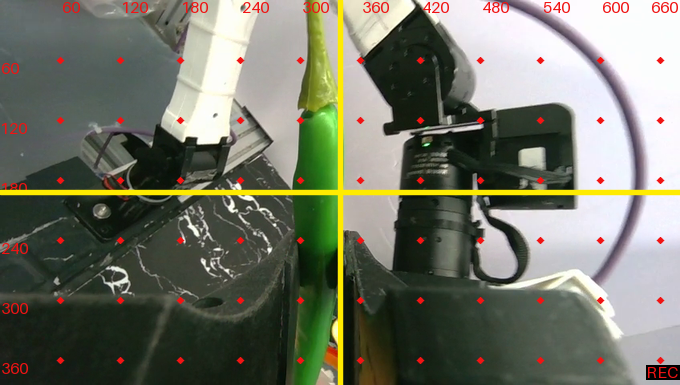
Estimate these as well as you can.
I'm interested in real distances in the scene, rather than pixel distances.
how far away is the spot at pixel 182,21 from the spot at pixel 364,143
43.4 centimetres
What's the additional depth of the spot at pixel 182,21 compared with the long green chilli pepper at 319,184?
57.3 centimetres
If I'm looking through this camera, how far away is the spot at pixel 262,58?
66.8 centimetres
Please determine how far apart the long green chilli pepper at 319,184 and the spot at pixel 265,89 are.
64.0 centimetres
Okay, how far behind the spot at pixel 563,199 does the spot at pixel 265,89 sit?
48.1 centimetres
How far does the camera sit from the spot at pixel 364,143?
67.4 centimetres
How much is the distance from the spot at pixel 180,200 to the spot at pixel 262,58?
32.0 centimetres
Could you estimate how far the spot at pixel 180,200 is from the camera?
52.6 centimetres
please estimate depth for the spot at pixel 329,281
12.4 centimetres
